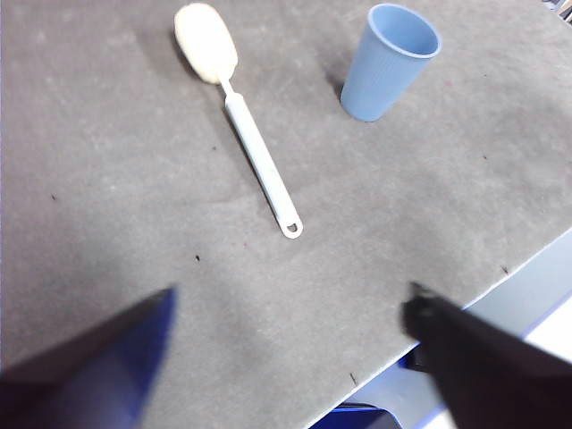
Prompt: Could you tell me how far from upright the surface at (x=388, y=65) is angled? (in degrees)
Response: 8 deg

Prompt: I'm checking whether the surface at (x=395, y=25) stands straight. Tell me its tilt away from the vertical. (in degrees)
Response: 13 deg

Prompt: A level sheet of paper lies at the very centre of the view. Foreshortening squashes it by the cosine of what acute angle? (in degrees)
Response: 35 deg

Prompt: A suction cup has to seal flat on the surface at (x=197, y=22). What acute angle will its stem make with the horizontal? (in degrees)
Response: 78 deg

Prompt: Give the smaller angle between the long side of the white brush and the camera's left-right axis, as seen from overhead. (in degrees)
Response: 56 deg

